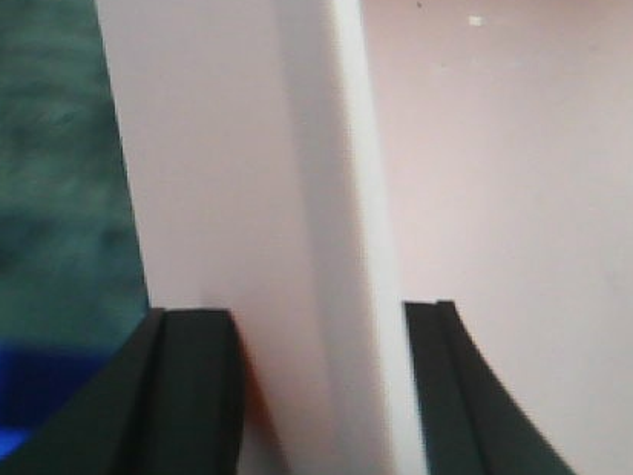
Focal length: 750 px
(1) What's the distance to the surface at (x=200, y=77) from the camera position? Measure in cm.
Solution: 12.2 cm
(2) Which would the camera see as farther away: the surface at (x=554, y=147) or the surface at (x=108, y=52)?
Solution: the surface at (x=554, y=147)
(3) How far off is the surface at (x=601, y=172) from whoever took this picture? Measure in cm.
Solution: 25.1 cm
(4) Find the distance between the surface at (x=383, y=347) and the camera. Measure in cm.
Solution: 8.5 cm
